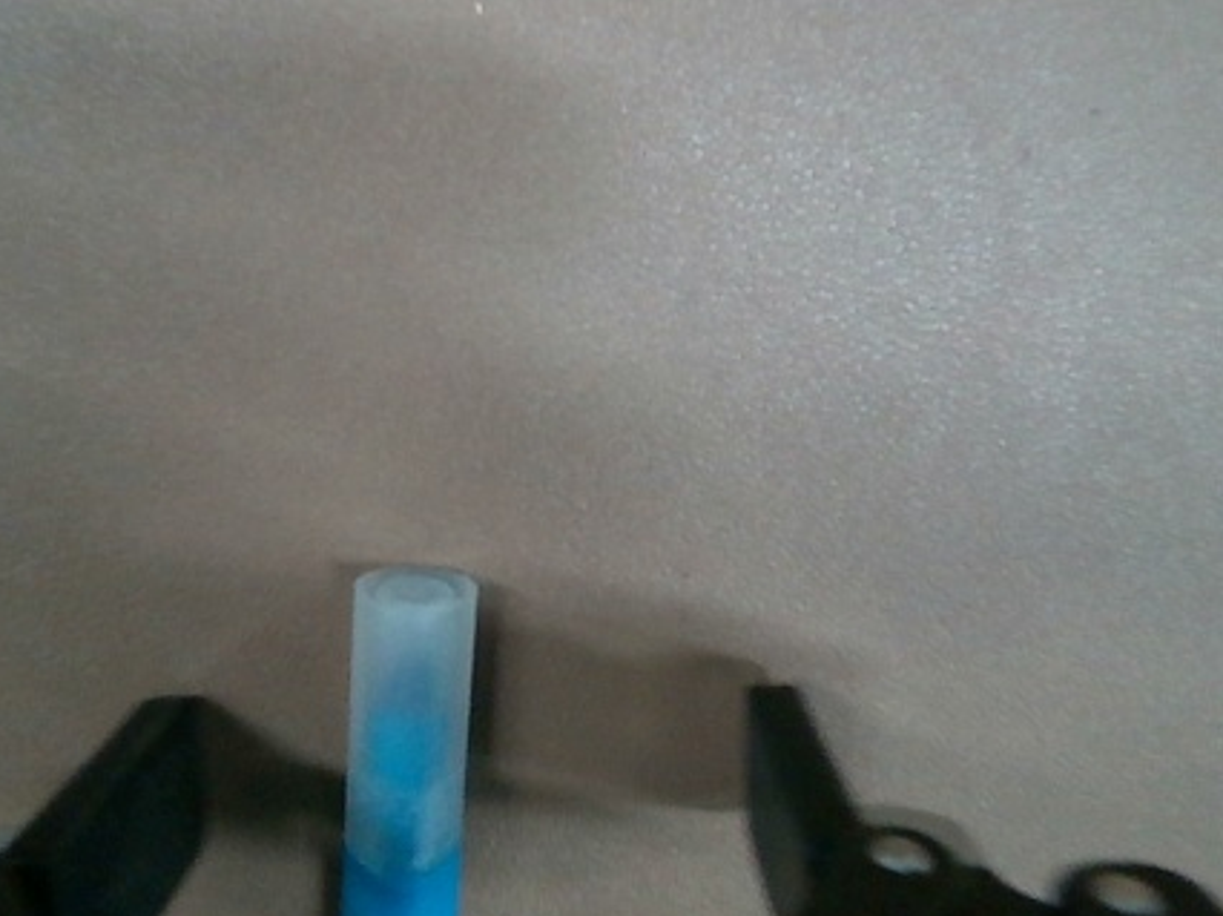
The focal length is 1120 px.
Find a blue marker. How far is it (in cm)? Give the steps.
Location: (414, 615)
Opposite edges: (348, 783), (462, 789)
Size in the image = sqrt((462 - 348)^2 + (789 - 783)^2) = 114 px
Actual size: about 1.4 cm
Distance from the camera = focal length * actual size / size in the image = 1120 * 1.4 / 114 = 13.8 cm
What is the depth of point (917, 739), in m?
0.15
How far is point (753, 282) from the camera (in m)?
0.14
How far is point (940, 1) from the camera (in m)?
0.14
